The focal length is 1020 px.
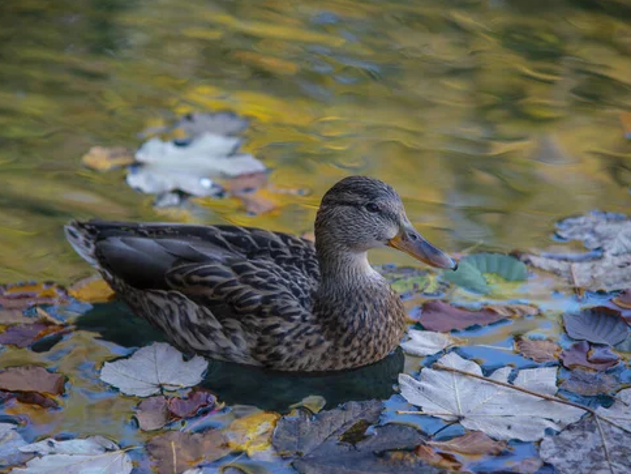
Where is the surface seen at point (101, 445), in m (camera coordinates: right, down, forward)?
(-0.96, 0.93, 4.54)

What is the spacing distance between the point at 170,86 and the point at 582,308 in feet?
12.8

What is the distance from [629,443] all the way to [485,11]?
19.4ft

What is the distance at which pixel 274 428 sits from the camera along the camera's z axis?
475 cm

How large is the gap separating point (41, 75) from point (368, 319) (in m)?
4.18

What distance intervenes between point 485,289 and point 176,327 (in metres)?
1.81

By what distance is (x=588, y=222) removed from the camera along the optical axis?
6596 mm

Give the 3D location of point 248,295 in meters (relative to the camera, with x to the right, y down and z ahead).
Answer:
(-0.35, 0.30, 5.30)

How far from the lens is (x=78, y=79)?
817 cm

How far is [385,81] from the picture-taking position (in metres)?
8.45

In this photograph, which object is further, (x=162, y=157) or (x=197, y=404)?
(x=162, y=157)

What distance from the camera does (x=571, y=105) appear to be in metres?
8.14

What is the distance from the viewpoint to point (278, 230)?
645 centimetres

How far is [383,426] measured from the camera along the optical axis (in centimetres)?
477

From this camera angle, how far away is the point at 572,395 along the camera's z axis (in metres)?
5.04

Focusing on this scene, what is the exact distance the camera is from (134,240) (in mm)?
5581

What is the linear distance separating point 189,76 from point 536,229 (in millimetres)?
3266

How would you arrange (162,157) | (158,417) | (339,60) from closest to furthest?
(158,417)
(162,157)
(339,60)

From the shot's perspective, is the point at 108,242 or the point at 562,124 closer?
the point at 108,242

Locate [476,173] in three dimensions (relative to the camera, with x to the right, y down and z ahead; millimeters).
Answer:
(1126, -447, 7173)

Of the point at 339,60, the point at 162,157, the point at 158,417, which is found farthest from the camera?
the point at 339,60

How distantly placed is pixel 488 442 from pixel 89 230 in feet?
8.34

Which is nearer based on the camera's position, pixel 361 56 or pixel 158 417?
pixel 158 417
